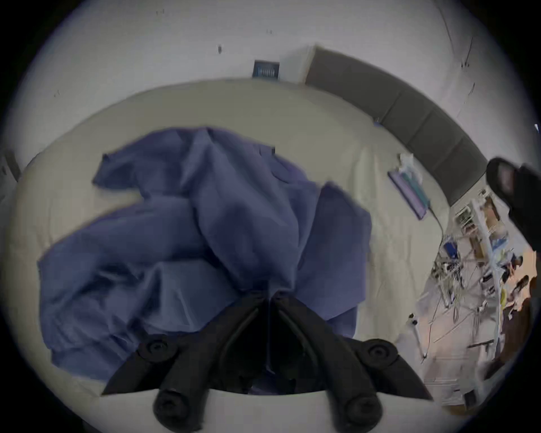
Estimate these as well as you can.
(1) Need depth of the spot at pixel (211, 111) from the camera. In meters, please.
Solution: about 0.288 meters
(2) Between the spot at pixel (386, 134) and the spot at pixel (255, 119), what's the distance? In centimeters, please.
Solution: about 51.0 centimeters
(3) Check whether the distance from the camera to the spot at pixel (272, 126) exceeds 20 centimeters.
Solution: yes
